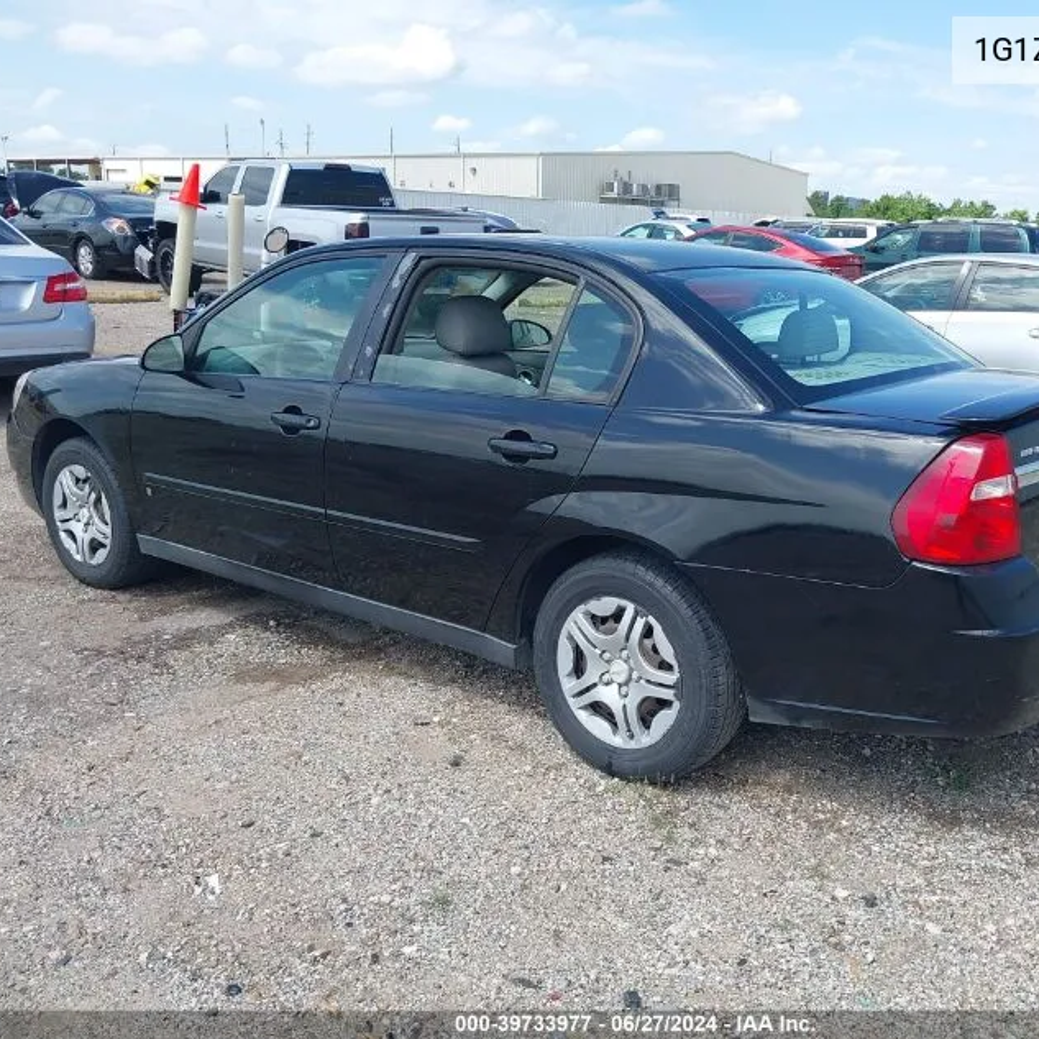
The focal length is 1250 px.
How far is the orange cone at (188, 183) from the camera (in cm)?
997.7
